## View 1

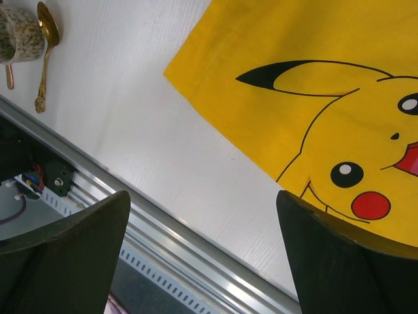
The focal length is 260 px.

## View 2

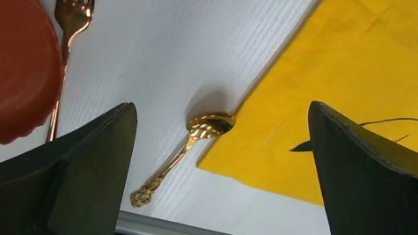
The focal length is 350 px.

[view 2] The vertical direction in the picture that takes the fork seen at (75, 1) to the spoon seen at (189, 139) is down.
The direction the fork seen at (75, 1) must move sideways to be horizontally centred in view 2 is right.
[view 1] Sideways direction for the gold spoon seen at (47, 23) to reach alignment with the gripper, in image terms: right.
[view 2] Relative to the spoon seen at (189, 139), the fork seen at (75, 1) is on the left in the image.
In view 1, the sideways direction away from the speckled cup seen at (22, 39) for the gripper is right.
